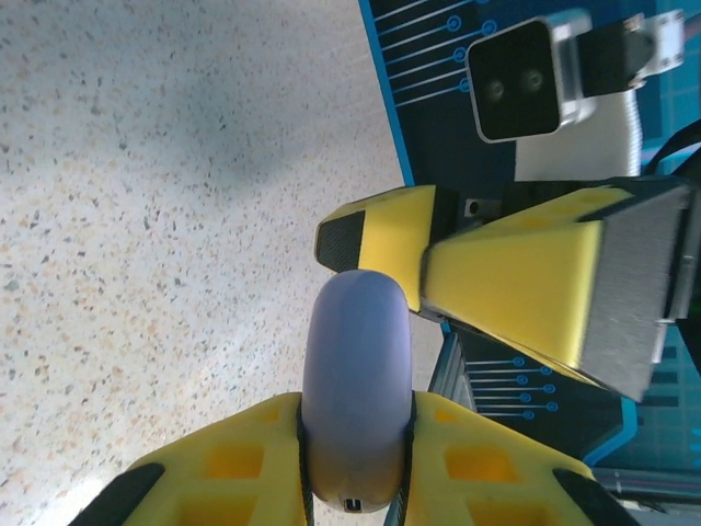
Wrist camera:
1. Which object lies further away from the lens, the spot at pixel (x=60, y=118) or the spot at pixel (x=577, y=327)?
the spot at pixel (x=60, y=118)
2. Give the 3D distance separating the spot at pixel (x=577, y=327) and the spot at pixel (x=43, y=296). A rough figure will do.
0.18m
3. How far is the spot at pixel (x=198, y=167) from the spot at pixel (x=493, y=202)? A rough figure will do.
0.16m
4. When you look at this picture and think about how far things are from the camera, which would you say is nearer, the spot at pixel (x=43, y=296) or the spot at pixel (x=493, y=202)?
the spot at pixel (x=43, y=296)
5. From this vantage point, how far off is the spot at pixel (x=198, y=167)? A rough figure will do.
0.23m
